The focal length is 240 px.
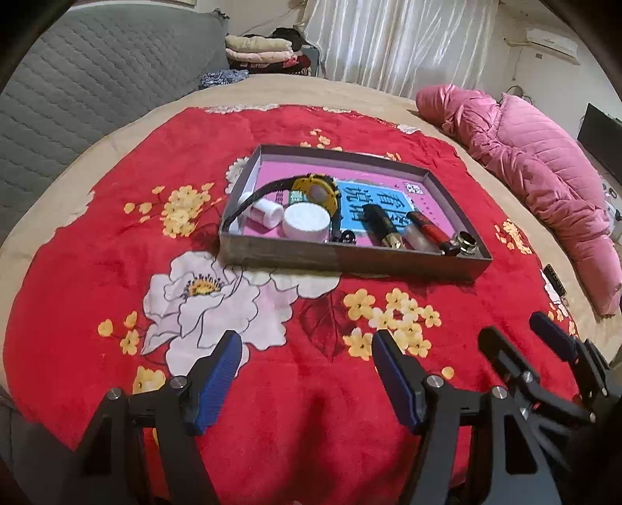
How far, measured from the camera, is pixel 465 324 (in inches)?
8.17

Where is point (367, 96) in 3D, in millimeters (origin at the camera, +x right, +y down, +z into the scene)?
(317, -951, 1006)

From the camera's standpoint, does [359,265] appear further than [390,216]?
No

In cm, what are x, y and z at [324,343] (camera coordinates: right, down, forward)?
(1.3, 5.7, 18.3)

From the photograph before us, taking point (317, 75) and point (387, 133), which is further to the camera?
point (317, 75)

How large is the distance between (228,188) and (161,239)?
0.386ft

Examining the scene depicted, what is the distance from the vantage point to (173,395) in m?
0.065

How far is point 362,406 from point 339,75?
293.7 centimetres

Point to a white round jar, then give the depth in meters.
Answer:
[305, 225], 0.233 meters

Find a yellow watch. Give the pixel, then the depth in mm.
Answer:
(313, 190), 265 mm

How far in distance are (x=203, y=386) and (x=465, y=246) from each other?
0.898ft

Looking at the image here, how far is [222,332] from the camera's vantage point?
0.173 metres

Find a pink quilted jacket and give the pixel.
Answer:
(537, 175)

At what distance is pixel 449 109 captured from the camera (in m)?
0.693

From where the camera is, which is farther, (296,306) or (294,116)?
(294,116)

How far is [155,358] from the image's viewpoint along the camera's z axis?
5.64 inches

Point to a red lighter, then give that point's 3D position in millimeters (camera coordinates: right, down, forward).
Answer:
(430, 233), at (128, -40, 226)

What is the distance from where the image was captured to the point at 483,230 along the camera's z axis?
0.327m

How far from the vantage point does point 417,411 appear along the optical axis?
6.3 cm

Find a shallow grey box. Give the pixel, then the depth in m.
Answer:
[350, 258], 0.216 m

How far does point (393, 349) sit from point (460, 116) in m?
1.029

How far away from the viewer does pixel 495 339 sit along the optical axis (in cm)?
10.7

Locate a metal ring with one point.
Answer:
[465, 243]
